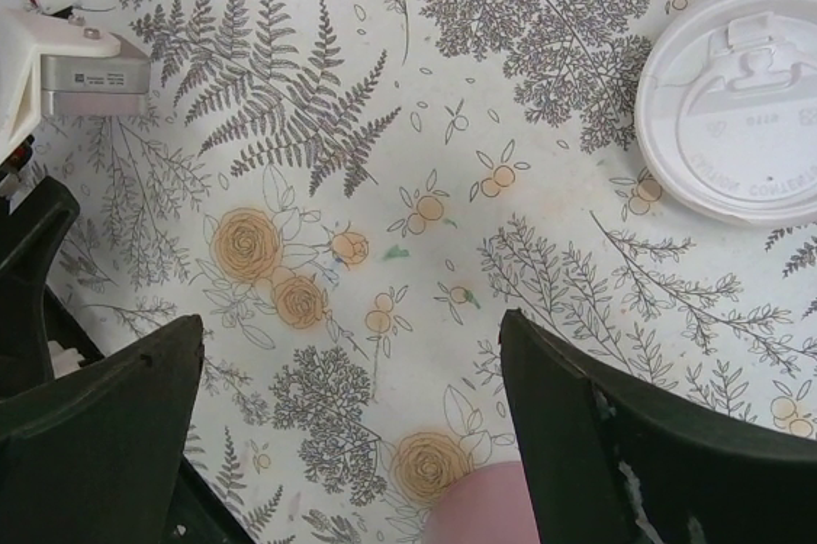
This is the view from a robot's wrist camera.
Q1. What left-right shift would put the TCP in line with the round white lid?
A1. right by 14.6 cm

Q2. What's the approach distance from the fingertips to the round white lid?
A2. 10.9 cm

